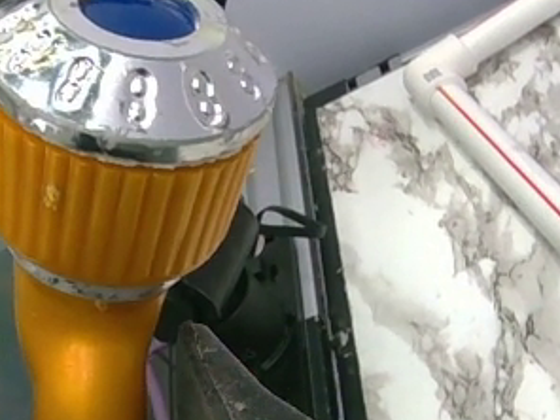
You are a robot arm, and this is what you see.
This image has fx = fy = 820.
- Please report the distance between the lens and the orange spout at (84, 400). Answer in m. A rough figure will do.
- Estimated at 0.12m.
- The orange spout at (84, 400) and the point at (341, 106): distance, in m? A rough figure will do.
- About 0.61m.
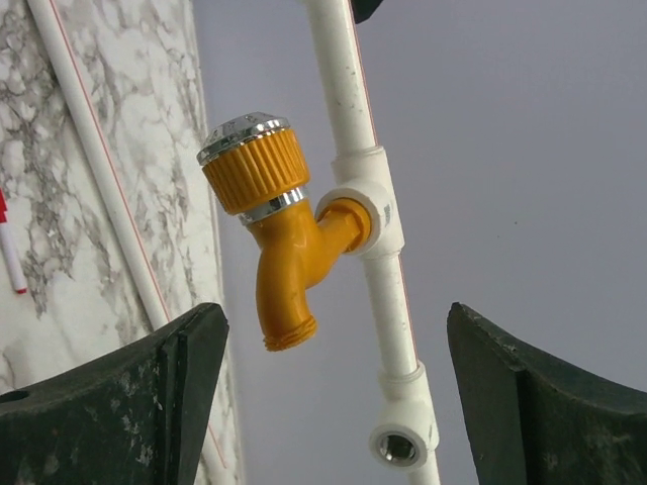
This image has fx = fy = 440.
- Please report the distance between the lens and the empty tee socket at (402, 434). Answer in m. A rough figure will do.
- Estimated at 0.27m.
- The empty tee socket at (402, 434) and the orange-yellow faucet at (291, 243): distance, in m? A rough figure will do.
- About 0.17m.
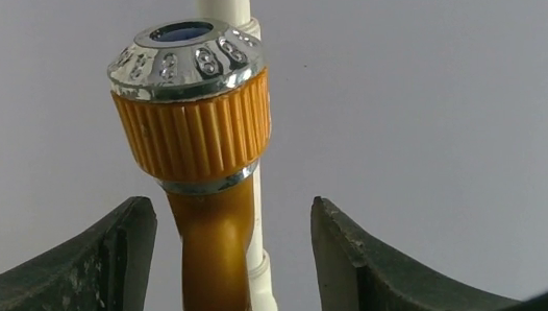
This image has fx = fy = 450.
- Please report the distance between the lens and the point at (64, 270). Answer in m. A rough figure will do.
- Estimated at 0.08m.
- The point at (64, 270) and the orange faucet at (194, 127): distance, in m? A rough figure will do.
- About 0.04m.
